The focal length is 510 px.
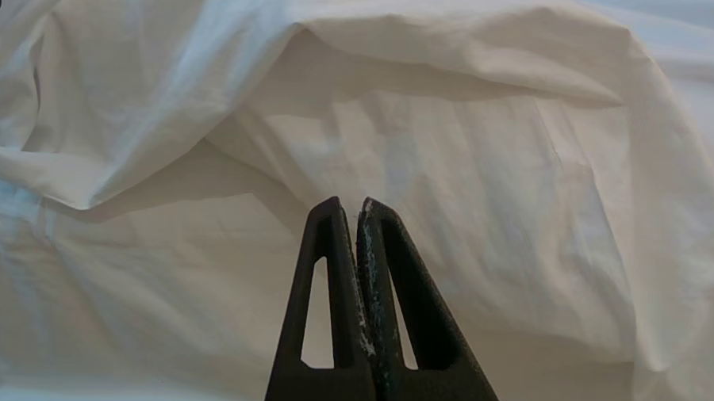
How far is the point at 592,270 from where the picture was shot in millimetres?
282

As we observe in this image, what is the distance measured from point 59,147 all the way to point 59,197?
0.04 m

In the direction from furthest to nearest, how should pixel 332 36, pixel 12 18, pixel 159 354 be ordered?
pixel 159 354 > pixel 12 18 > pixel 332 36

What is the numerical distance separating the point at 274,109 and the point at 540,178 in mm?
147

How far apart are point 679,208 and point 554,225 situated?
6.8 cm

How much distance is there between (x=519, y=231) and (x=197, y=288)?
9.08 inches

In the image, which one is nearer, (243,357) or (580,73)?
(580,73)

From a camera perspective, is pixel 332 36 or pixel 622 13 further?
pixel 622 13

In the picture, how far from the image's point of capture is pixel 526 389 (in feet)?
1.10

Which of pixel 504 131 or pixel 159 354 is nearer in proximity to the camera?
pixel 504 131

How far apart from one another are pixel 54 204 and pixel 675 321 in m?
0.41

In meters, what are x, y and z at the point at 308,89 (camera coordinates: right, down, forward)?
(-0.026, -0.059, 0.281)

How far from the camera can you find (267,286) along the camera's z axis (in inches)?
14.64

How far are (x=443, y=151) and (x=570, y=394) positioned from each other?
18.6cm

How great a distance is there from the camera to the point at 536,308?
292mm

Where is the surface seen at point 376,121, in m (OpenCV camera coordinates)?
(0.010, -0.042, 0.279)

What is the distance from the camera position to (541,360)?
0.32 m

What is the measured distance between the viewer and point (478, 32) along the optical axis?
9.77 inches

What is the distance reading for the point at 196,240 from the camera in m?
0.36

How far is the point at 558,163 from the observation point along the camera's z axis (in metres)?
0.28

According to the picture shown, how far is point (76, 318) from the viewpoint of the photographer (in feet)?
1.35

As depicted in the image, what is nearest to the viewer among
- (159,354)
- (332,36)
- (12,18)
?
(332,36)

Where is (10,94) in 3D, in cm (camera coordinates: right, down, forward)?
(-23.7, -7.3, 34.1)
